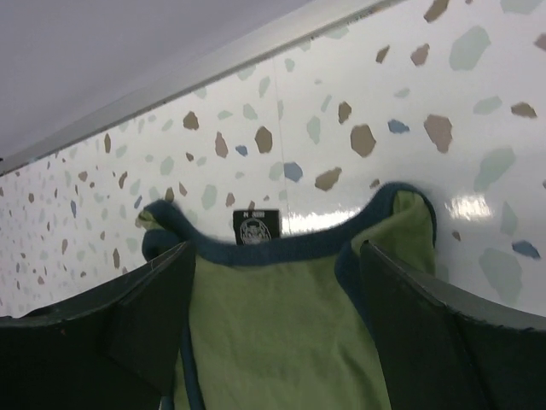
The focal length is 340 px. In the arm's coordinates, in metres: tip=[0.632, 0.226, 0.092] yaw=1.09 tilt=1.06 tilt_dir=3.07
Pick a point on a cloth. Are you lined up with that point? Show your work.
Cloth: pixel (277, 337)
Where the gripper would land, going straight down: (336, 244)
Gap right in the picture ≈ -0.048 m
Gap up in the picture ≈ -0.064 m
Picture right, in the arm's axes = (cos(yaw), sin(yaw)) = (cos(1.09), sin(1.09)) = (0.462, 0.887)
Picture up, in the arm's axes = (-sin(yaw), cos(yaw)) = (-0.887, 0.462)
Move = gap right · picture right + gap up · picture up = -0.048 · (0.462, 0.887) + (-0.064) · (-0.887, 0.462) = (0.035, -0.072) m
Goal = tip + move = (0.632, 0.226) + (0.035, -0.072) = (0.667, 0.154) m
Distance to move = √(0.035² + (-0.072)²) = 0.080 m
Lined up (within 0.02 m)? 0.080 ≥ 0.02, so no
